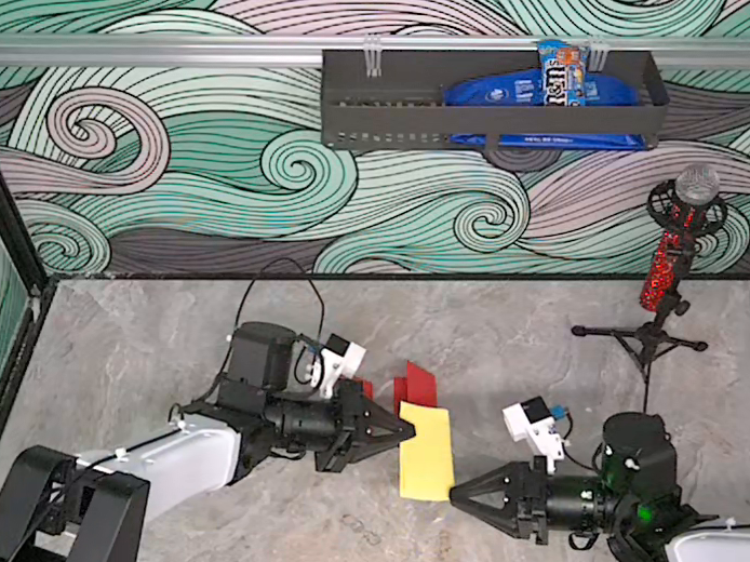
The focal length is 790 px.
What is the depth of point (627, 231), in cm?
121.9
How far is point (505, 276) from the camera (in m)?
1.280
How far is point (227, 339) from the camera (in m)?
1.162
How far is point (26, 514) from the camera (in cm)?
51.3
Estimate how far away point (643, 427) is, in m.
0.742
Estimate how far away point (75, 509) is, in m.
0.545
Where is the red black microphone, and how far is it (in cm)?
(690, 205), 96.9 cm
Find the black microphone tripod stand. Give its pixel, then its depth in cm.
(646, 343), 107.7 cm
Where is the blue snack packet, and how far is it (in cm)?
(562, 76), 91.7 cm
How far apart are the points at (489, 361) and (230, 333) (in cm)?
38.2
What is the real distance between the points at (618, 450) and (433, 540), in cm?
31.1
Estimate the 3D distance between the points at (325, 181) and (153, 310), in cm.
32.8
